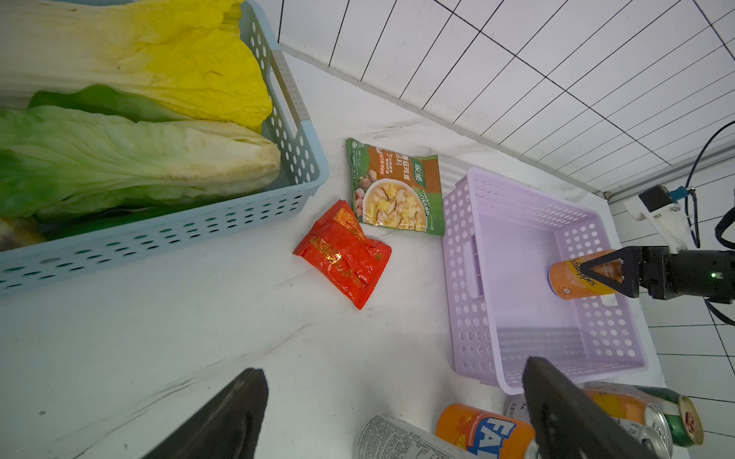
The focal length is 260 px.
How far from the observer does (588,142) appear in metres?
0.57

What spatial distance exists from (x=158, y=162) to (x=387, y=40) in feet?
1.13

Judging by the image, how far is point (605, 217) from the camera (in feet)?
2.23

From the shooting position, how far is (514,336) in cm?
40.4

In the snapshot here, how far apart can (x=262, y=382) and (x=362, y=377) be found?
22.0 centimetres

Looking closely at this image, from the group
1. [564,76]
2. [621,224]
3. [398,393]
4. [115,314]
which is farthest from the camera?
[621,224]

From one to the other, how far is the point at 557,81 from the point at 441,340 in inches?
17.68

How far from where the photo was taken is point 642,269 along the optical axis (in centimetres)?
32.8

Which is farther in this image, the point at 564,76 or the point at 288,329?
the point at 564,76

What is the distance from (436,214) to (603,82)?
0.37m

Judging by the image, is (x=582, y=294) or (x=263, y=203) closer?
(x=263, y=203)

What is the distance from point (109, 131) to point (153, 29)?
0.304ft

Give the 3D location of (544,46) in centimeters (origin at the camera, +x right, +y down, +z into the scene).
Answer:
(25.2, -26.2, 39.2)

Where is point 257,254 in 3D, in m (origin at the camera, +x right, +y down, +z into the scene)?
(-0.127, 0.025, 0.271)

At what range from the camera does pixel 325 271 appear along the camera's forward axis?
0.922 ft

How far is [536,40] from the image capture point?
384 millimetres

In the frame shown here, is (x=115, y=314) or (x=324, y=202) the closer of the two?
(x=115, y=314)

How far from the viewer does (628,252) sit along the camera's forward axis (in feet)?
1.14

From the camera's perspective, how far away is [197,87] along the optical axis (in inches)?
8.42

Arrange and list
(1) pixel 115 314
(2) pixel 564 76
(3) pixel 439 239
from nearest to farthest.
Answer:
(1) pixel 115 314, (3) pixel 439 239, (2) pixel 564 76

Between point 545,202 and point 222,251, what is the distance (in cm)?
46.4

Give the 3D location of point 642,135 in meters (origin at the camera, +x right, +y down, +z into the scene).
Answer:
(0.560, -0.189, 0.545)

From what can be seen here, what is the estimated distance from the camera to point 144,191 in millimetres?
192
